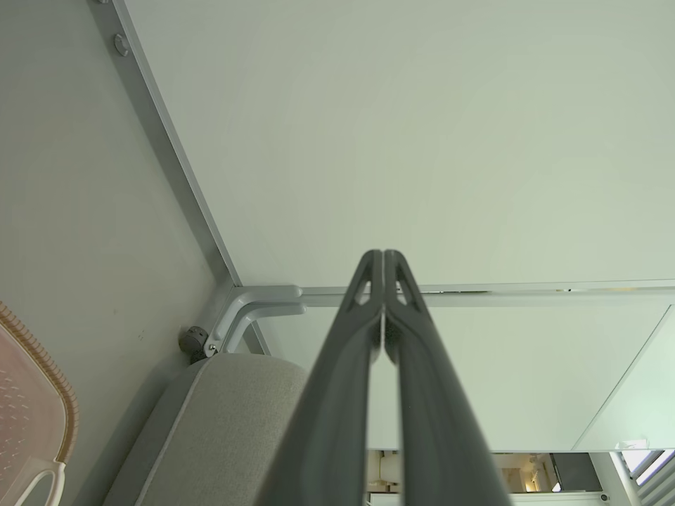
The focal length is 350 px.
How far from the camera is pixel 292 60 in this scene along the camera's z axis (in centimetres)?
55.4

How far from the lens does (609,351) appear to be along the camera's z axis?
0.881 metres

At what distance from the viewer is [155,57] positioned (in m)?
0.583

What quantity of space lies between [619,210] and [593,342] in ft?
1.396

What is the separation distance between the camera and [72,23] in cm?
53.4

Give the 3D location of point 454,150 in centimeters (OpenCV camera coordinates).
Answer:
(21.5, -18.7, 61.1)

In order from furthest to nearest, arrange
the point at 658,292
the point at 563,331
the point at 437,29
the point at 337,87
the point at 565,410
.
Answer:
the point at 565,410
the point at 563,331
the point at 658,292
the point at 337,87
the point at 437,29

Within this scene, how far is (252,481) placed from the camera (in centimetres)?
51.4

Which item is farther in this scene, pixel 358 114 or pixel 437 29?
pixel 358 114

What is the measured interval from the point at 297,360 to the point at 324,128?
73.8 centimetres

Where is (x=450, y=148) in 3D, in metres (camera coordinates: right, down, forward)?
(0.207, -0.191, 0.610)

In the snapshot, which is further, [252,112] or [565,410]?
[565,410]

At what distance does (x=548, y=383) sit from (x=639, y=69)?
891 millimetres

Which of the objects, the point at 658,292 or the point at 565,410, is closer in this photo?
the point at 658,292

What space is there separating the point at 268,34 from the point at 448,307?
0.700m

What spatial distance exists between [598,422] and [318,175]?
1283 millimetres

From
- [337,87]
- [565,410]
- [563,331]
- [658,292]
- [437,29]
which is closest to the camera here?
[437,29]

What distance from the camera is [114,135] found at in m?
0.618

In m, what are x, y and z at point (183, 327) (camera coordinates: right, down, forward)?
(-0.340, 0.166, 0.809)

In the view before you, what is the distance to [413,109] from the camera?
1.890 ft

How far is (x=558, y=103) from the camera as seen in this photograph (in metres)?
0.527

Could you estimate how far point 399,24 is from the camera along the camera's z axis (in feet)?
1.636

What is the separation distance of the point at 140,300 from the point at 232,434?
30.3 cm
